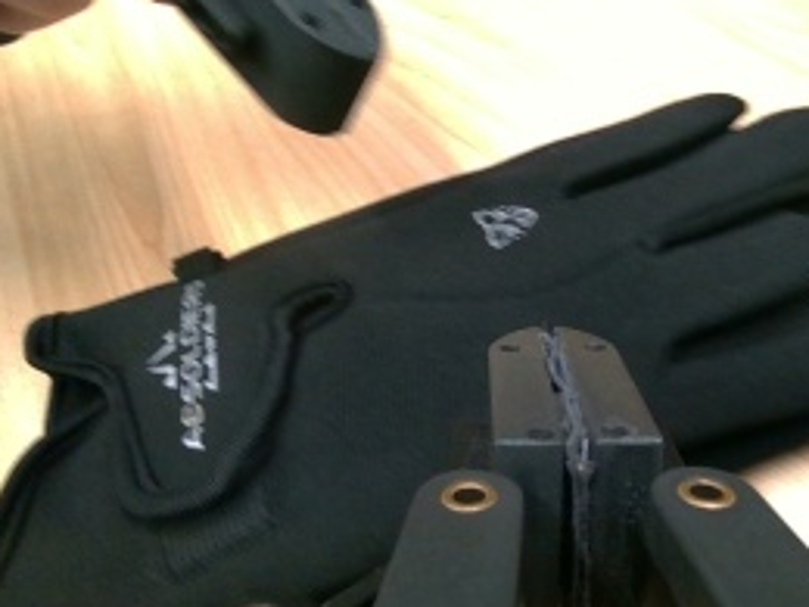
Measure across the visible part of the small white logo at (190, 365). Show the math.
True size: about 1.7 cm
Opposite edges: (147, 367), (216, 365)
Size in pixels = sqrt((216 - 147)^2 + (367 - 365)^2) = 69 px
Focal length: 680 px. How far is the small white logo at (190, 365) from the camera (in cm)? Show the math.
Distance from the camera = focal length * true size / size in pixels = 680 * 1.7 / 69 = 16.8 cm
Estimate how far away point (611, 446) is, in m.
0.07
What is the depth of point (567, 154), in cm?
17.8
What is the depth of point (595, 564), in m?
0.07
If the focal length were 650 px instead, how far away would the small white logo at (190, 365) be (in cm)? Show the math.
Distance from the camera = focal length * true size / size in pixels = 650 * 1.7 / 69 = 16.0 cm
